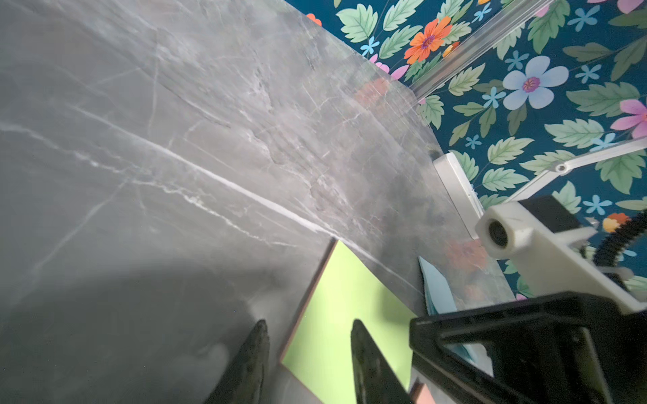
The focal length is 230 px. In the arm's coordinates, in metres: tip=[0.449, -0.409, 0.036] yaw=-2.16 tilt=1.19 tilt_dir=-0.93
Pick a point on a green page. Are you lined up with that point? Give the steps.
Green page: pixel (349, 296)
Spot straight below the gripper: (292, 334)
Gap right in the image ≈ 0.039 m
Gap up in the image ≈ 0.021 m
Image right, in the arm's axes = (cos(yaw), sin(yaw)) = (cos(-2.16), sin(-2.16)) = (-0.556, -0.831)
Image up, in the arm's axes = (-sin(yaw), cos(yaw)) = (0.831, -0.556)
Move = gap right * image right + gap up * image up = 0.039 * (-0.556, -0.831) + 0.021 * (0.831, -0.556) = (-0.004, -0.044) m
Goal = tip + move = (0.449, -0.409) + (-0.004, -0.044) = (0.445, -0.453) m
Distance to move = sqrt((-0.004)^2 + (-0.044)^2) = 0.044 m
Lined up (within 0.02 m)? 0.044 >= 0.02, so no
